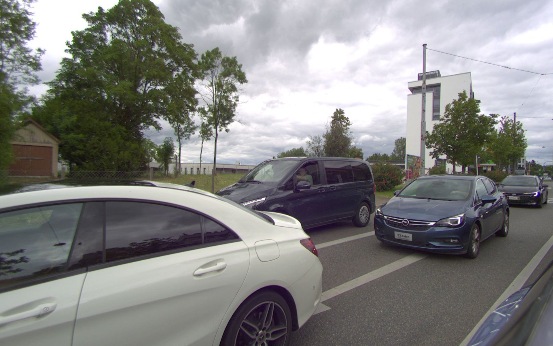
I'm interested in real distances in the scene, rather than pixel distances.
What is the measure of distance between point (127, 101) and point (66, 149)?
5.49 metres

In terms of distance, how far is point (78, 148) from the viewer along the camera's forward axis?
2130 centimetres

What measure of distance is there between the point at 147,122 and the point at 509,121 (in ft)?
172

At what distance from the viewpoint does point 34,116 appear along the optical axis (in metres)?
19.6

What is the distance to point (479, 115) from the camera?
25.5 metres

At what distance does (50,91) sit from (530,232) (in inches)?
1159

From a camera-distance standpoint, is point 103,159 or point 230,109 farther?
point 230,109

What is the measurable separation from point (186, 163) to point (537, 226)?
66.0m

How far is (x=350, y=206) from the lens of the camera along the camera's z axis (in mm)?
7446

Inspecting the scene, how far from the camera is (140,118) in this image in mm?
24621

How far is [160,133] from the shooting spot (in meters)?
23.9

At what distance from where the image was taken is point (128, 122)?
952 inches

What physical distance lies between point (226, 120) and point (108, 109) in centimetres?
1183

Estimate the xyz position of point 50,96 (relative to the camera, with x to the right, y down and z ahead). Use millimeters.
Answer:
(-14599, -4627, 18785)

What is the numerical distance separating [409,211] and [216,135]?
1166 inches

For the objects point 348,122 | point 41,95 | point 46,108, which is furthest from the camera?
point 348,122

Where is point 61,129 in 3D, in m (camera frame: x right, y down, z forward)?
(-14.45, -2.63, 19.51)

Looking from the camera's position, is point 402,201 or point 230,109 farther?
point 230,109

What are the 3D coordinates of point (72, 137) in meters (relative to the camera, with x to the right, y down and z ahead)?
(-13.69, -2.13, 19.52)

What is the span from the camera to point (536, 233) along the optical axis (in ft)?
22.7

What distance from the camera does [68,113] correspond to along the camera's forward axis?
20.9 m

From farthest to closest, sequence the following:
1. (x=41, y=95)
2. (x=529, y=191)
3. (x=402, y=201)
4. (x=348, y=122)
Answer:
(x=348, y=122) > (x=41, y=95) > (x=529, y=191) > (x=402, y=201)

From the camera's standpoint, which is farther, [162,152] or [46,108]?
[162,152]
